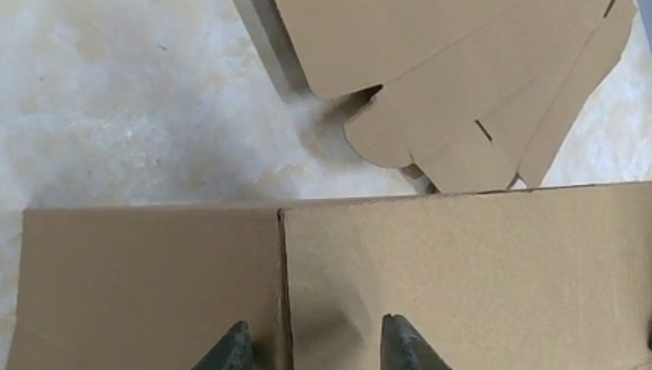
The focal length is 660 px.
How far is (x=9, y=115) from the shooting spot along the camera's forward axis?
0.35 m

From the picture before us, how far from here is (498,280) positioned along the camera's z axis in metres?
0.19

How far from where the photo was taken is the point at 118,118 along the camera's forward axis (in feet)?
1.27

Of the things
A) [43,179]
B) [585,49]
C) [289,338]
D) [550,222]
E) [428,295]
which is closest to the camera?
[289,338]

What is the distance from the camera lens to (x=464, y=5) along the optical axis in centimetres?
52.7

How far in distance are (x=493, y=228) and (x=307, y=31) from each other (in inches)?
10.95

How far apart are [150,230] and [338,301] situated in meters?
0.07

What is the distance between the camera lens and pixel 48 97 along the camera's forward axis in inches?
14.32

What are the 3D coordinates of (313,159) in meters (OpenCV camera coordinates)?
(-0.009, -0.017, 0.466)

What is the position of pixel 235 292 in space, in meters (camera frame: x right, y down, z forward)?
(-0.022, 0.026, 0.160)

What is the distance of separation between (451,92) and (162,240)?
0.36 metres

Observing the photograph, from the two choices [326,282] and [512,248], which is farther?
[512,248]

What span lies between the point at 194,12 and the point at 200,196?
11.3 centimetres

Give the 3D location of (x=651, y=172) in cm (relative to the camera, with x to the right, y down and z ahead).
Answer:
(35.9, -1.3, 73.2)

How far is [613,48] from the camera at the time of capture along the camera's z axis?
2.166 feet

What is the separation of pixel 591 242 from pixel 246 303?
12.0 centimetres

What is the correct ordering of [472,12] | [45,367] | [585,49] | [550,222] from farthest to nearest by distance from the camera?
1. [585,49]
2. [472,12]
3. [45,367]
4. [550,222]

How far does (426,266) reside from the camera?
0.562 feet

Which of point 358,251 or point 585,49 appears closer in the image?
point 358,251

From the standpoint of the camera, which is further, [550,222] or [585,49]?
[585,49]

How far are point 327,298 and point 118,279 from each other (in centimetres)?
9.6

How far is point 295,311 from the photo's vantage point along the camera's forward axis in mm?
147

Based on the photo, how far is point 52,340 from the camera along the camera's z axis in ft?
0.87
